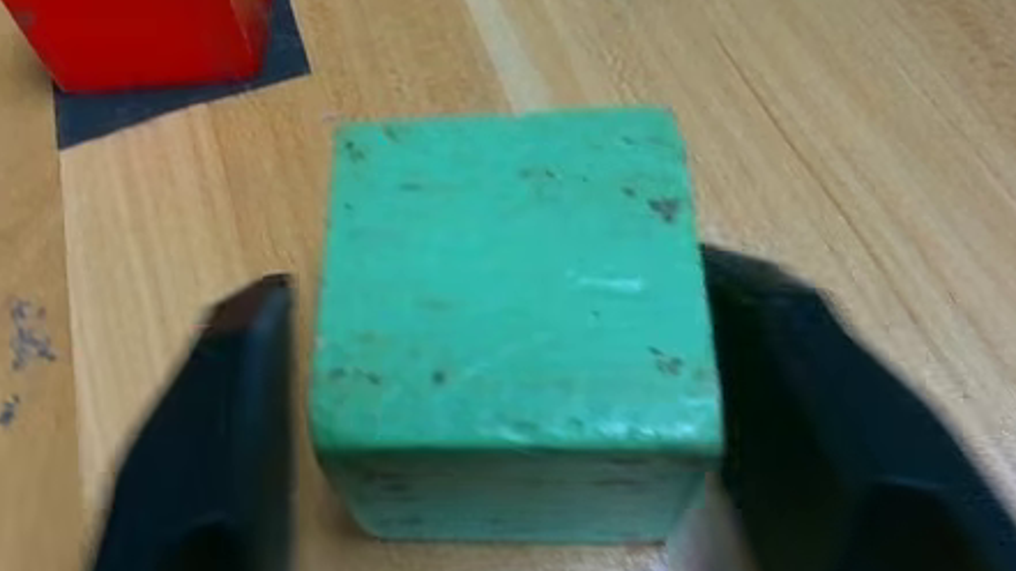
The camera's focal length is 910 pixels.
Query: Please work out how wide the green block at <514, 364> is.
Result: Around 3.9 centimeters, I'd say.
